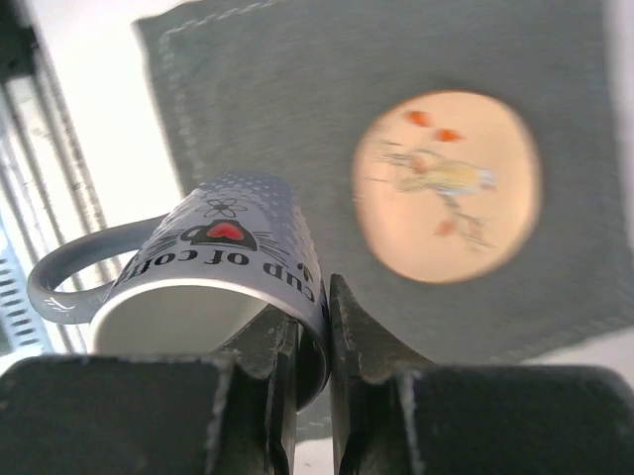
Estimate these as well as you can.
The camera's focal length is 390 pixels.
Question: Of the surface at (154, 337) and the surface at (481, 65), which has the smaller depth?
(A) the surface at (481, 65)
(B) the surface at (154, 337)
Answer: (B) the surface at (154, 337)

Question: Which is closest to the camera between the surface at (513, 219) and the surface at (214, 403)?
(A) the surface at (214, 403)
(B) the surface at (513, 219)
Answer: (A) the surface at (214, 403)

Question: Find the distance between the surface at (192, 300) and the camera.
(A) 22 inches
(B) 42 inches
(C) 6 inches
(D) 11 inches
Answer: (C) 6 inches

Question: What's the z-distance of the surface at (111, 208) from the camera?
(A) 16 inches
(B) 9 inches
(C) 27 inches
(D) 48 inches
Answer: (A) 16 inches

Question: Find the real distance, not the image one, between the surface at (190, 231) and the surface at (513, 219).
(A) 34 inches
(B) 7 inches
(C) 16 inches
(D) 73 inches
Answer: (C) 16 inches

